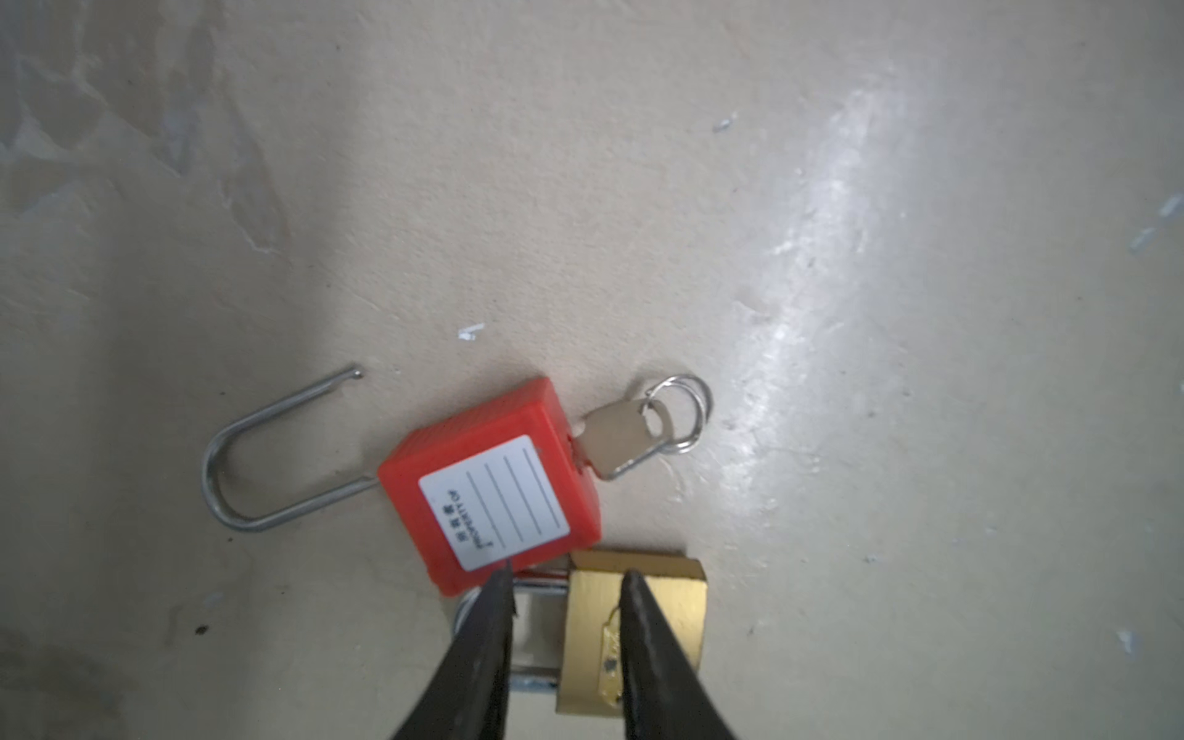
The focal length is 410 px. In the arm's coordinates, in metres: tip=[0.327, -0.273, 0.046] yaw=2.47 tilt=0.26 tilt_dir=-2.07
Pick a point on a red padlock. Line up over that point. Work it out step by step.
Red padlock: at (494, 494)
Where the gripper would land: (567, 560)
Offset right in the picture ≈ -0.018 m
Offset up in the picture ≈ 0.018 m
Picture right, in the arm's axes = (cos(yaw), sin(yaw)) = (cos(2.47), sin(2.47)) = (-0.783, 0.622)
Picture up, in the arm's axes = (-sin(yaw), cos(yaw)) = (-0.622, -0.783)
Move = offset right * picture right + offset up * picture up = -0.018 * (-0.783, 0.622) + 0.018 * (-0.622, -0.783) = (0.003, -0.025) m
Target = tip + move = (0.327, -0.273) + (0.003, -0.025) = (0.330, -0.298) m
Length of the move = sqrt(0.003^2 + (-0.025)^2) = 0.025 m
Lined up to begin with (within 0.02 m)? 0.025 >= 0.02, so no
